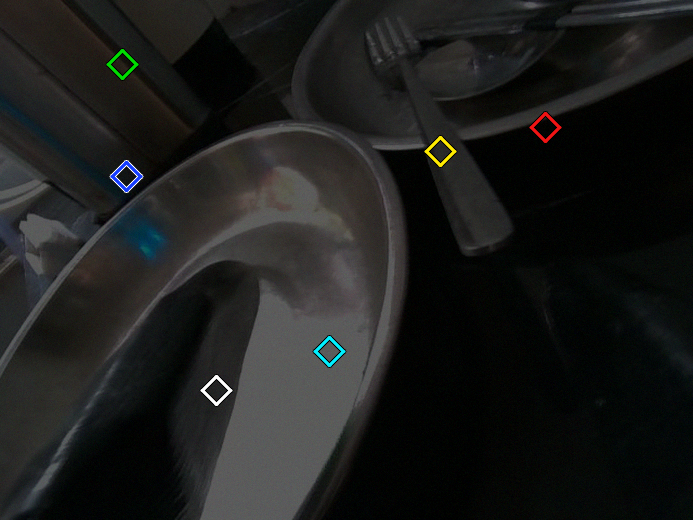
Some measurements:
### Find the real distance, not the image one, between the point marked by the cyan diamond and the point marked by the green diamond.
roughly 22.2 centimeters

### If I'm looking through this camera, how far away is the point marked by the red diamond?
10.8 centimeters, roughly.

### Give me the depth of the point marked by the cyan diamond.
Depth: 13.8 centimeters.

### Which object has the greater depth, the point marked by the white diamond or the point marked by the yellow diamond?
The point marked by the yellow diamond.

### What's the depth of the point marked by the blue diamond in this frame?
Estimated at 27.8 centimeters.

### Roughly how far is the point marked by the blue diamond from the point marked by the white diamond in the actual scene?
About 24.9 centimeters apart.

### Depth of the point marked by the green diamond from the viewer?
Roughly 25.3 centimeters.

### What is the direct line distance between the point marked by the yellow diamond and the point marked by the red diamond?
Around 2.8 centimeters.

